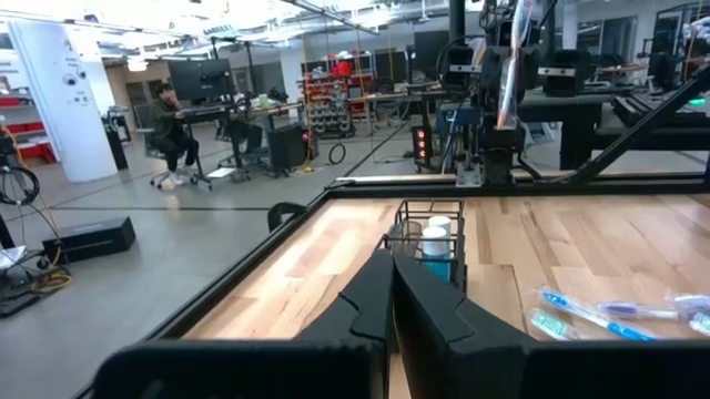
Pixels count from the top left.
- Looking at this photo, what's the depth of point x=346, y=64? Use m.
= 4.710
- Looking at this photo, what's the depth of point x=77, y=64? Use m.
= 3.967
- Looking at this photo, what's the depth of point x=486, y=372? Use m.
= 0.046
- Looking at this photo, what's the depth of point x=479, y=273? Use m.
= 0.516
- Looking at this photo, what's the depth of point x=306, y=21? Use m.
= 4.759
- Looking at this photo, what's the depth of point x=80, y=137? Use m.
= 4.107
